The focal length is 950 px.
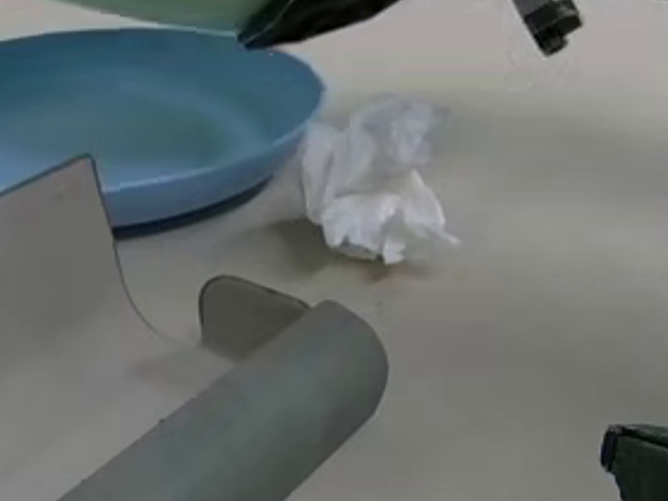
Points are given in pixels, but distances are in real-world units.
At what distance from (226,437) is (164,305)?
99 millimetres

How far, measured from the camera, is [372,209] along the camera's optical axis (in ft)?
1.013

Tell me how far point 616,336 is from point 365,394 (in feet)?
0.289

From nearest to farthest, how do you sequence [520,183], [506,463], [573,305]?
[506,463] → [573,305] → [520,183]

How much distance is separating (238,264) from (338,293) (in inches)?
1.42

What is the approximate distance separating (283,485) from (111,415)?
0.176 feet

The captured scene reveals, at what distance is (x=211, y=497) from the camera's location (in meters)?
0.188

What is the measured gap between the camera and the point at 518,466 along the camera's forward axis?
229 millimetres

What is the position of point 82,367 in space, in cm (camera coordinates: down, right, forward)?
(3.2, -6.8, 24.9)

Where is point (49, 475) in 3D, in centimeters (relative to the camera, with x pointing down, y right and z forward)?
(5.3, -6.8, 21.6)

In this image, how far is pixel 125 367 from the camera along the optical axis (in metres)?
0.254

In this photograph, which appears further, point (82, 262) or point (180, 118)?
point (180, 118)

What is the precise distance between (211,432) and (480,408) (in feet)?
0.272

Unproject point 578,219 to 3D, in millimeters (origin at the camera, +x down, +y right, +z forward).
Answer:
(-10, 82, 344)

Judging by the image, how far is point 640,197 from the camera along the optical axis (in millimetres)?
360

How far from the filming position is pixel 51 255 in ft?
0.818

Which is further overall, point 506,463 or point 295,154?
point 295,154

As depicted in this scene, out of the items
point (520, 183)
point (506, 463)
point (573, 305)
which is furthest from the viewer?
point (520, 183)

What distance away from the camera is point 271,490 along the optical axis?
0.205m

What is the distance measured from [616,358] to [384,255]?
0.076 m

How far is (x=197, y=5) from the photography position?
0.322 metres

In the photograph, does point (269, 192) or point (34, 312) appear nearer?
point (34, 312)

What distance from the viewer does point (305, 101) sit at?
39.4 centimetres
